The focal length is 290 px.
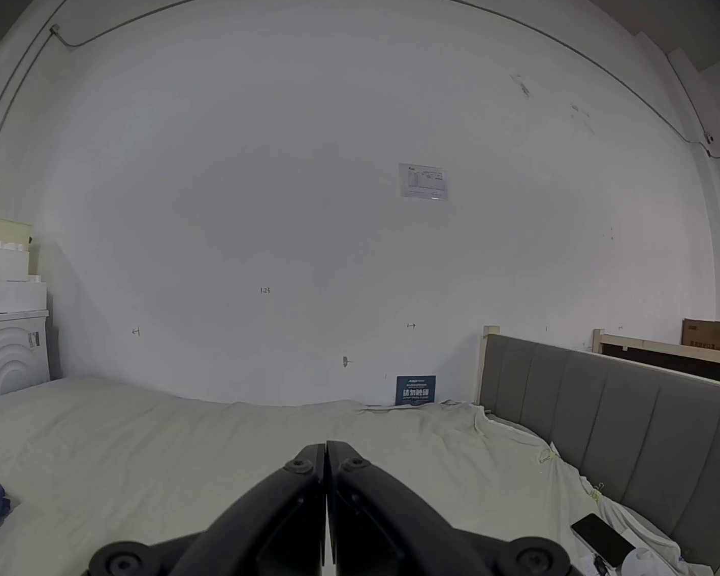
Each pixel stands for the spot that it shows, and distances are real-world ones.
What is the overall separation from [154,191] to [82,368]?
101.6cm

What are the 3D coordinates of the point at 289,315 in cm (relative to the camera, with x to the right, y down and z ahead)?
(-28.6, 11.2, 114.8)

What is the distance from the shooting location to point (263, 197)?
116.4 centimetres

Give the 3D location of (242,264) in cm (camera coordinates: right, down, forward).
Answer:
(-48.5, -10.5, 113.8)

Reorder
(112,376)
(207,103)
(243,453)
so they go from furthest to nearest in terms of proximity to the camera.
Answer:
(207,103) → (112,376) → (243,453)

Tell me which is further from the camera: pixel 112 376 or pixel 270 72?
pixel 270 72

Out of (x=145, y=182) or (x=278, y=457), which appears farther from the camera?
(x=145, y=182)

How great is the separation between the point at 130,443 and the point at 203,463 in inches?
9.74

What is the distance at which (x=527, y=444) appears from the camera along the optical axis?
2.182 ft

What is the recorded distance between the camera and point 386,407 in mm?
1111

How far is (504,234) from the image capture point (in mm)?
1280

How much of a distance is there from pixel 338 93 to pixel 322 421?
57.48 inches

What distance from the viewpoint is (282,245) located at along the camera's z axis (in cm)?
116.2

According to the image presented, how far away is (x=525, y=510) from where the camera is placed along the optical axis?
0.403 meters

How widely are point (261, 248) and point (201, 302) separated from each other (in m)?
0.351

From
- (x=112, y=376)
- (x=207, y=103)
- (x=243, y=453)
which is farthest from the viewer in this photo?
(x=207, y=103)

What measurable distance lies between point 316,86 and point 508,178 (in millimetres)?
1050

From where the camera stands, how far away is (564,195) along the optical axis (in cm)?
133.9

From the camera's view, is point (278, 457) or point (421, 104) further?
point (421, 104)

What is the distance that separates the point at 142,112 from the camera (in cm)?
111.0

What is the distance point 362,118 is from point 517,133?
86.3 cm

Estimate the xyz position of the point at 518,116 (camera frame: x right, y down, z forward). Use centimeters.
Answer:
(92.0, -100.0, 133.6)

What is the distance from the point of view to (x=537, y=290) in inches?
50.66
